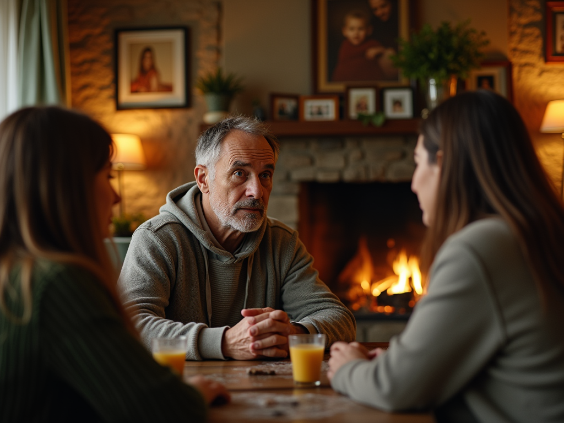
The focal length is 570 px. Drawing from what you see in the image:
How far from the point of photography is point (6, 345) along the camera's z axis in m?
0.82

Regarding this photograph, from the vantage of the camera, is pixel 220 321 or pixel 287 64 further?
pixel 287 64

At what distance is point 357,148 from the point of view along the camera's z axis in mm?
3945

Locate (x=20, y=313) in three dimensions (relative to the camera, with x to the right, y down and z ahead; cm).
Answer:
(-38, 15, 82)

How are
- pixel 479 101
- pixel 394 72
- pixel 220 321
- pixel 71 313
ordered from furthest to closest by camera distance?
1. pixel 394 72
2. pixel 220 321
3. pixel 479 101
4. pixel 71 313

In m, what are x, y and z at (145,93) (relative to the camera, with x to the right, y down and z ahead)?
(-1.00, -0.87, 4.21)

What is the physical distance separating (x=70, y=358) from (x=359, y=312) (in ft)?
10.6

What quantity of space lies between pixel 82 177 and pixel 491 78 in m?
3.63

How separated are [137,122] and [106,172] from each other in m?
3.34

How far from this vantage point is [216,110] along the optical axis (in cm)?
391

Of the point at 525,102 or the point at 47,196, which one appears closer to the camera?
the point at 47,196

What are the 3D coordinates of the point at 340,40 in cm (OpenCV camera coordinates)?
(41, -121, 403)

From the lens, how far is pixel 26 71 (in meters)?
3.71

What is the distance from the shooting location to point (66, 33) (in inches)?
160

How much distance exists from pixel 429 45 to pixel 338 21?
75cm

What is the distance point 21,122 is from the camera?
0.92 metres

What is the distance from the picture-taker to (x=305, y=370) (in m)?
1.16

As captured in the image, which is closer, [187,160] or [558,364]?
[558,364]

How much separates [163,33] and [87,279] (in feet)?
12.0

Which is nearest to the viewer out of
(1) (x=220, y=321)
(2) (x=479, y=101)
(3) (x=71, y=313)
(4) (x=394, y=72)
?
(3) (x=71, y=313)

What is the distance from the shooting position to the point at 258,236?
1.93 meters

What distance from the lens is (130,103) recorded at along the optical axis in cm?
422

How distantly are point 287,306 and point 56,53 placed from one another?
289 cm
